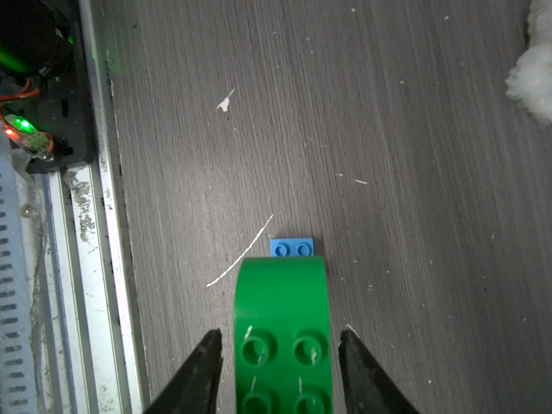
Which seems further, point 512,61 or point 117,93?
point 117,93

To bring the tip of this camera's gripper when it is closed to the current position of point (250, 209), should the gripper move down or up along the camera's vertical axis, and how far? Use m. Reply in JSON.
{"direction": "up", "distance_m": 0.049}

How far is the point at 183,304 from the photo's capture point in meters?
0.199

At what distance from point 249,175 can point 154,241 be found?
98 millimetres

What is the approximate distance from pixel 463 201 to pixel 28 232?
0.369 m

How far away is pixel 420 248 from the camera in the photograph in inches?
6.93

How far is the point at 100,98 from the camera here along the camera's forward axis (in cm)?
21.2

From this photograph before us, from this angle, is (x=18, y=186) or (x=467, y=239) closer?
(x=467, y=239)

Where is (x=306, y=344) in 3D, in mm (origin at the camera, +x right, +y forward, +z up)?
(10, 73, -41)

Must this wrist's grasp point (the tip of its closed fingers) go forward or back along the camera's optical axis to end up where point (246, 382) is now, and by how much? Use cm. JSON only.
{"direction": "back", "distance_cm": 2.1}

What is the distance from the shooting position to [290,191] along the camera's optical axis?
0.624ft

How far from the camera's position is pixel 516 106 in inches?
6.71

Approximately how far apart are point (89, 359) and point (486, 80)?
39.2 centimetres

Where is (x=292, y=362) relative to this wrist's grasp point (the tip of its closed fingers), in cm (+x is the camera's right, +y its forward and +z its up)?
(0.1, -2.2, 0.6)

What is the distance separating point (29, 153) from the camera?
7.98 inches

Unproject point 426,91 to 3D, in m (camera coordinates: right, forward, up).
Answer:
(0.119, 0.179, 0.085)

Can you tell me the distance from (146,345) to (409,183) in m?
0.252

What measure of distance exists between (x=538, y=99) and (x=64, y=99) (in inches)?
14.62

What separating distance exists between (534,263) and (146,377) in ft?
1.055

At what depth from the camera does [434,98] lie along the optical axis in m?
0.178

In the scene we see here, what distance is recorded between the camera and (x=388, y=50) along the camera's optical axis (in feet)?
0.602

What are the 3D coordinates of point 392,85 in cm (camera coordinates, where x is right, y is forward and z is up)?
(9.3, 18.2, 9.0)

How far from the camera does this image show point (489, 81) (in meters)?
0.173

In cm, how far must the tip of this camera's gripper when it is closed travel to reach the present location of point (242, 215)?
11.4

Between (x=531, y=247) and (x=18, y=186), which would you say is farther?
(x=18, y=186)
